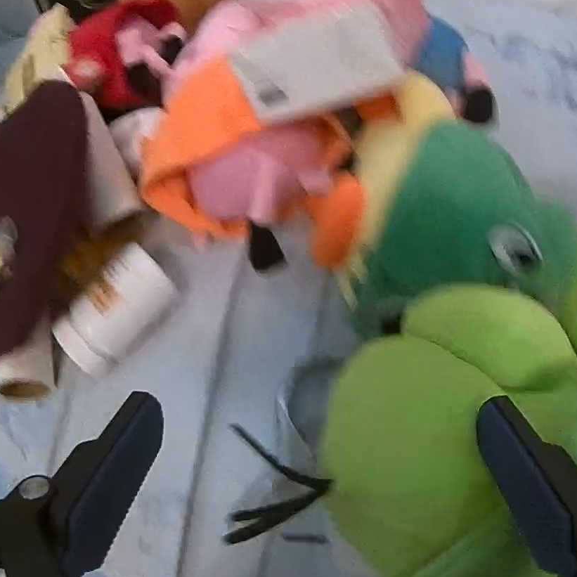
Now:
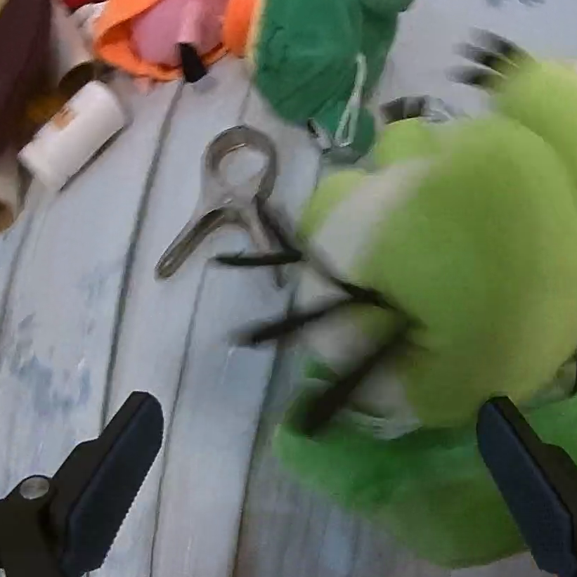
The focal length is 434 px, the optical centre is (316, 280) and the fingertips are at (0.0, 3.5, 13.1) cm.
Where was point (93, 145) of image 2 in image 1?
[142, 323]
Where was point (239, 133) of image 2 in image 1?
[320, 361]
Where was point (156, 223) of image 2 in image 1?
[222, 453]
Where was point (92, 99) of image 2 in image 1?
[140, 277]
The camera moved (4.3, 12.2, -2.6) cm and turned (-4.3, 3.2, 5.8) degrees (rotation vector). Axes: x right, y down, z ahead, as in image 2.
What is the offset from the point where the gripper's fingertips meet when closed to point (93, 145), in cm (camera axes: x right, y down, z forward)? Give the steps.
Match in image 1: (142, 323)
Lens distortion: too large to triangulate
Estimated depth ~ 27.6 cm
Right of the camera ~ -16.2 cm
Down from the camera ~ -9.8 cm
From the fingertips = (right, down, depth) - fingertips = (-16.2, -9.8, 27.6) - (0.0, 3.5, 13.1) = (-16.2, -13.3, 14.5) cm
Would closing now pinch that exact spot? no
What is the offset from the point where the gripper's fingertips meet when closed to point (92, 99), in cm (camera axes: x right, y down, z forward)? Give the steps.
Match in image 1: (140, 277)
Lens distortion: too large to triangulate
Estimated depth ~ 26.4 cm
Right of the camera ~ -16.2 cm
Down from the camera ~ -13.1 cm
From the fingertips = (right, down, depth) - fingertips = (-16.2, -13.1, 26.4) - (0.0, 3.5, 13.1) = (-16.2, -16.6, 13.3) cm
Would closing now pinch that exact spot? no
